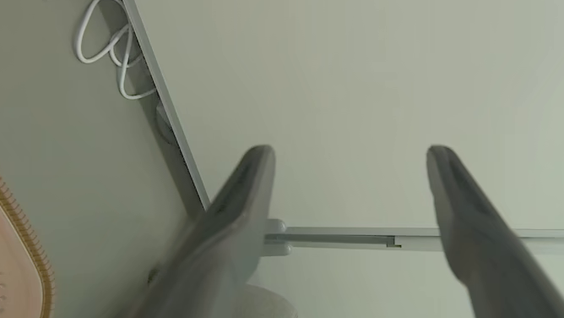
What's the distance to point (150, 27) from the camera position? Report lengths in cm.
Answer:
About 75.0 centimeters
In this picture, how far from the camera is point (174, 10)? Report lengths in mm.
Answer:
About 718 millimeters
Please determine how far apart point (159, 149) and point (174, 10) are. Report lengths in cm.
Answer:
About 33.7 centimeters
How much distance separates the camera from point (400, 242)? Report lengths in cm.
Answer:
About 94.0 centimeters
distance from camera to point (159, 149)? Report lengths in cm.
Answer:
About 95.6 centimeters
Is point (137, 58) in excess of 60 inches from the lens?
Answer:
No
